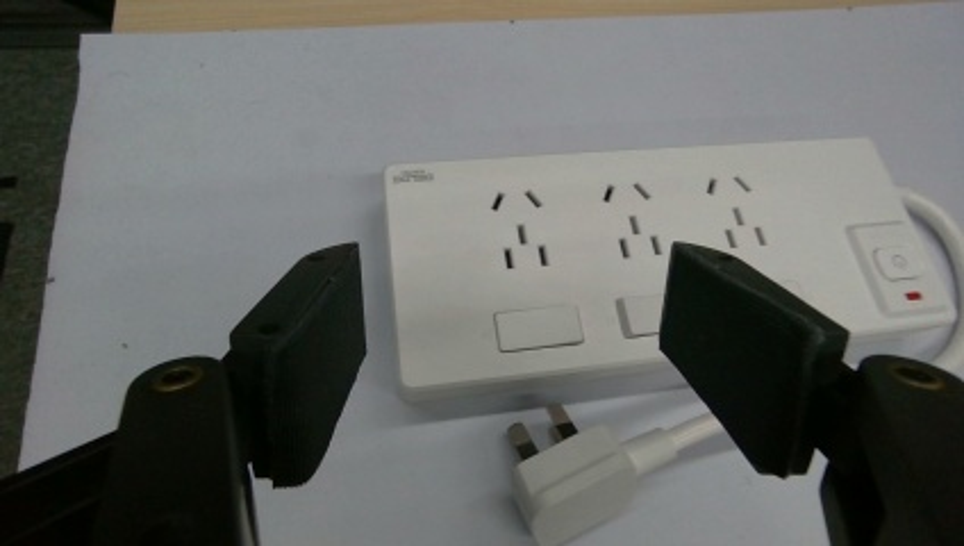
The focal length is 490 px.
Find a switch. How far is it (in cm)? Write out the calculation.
Location: (530, 328)
Edges: (499, 332), (580, 323)
Span in pixels = sqrt((580 - 499)^2 + (332 - 323)^2) = 81 px
Real span: about 2.8 cm
Depth = focal length * real span / span in pixels = 490 * 2.8 / 81 = 16.9 cm
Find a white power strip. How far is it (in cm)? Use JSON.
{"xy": [530, 237], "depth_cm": 17.9}
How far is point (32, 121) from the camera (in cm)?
92.2
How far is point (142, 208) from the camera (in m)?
0.193
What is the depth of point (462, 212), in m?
0.180
